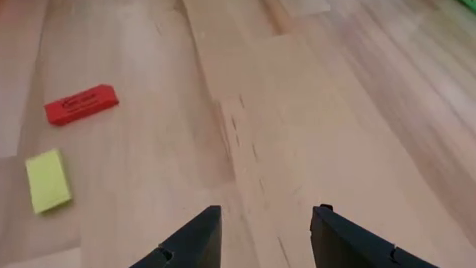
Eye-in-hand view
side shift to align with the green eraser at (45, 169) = Left by 13.2 centimeters.
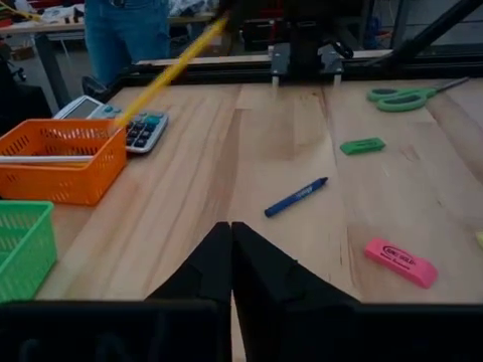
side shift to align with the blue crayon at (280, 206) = Right by 6.3 centimeters.
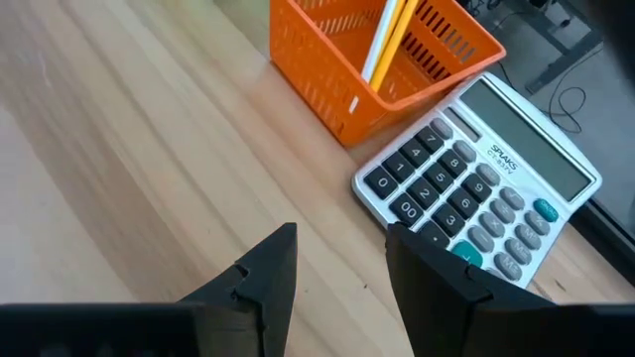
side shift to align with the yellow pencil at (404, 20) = Right by 5.5 centimeters.
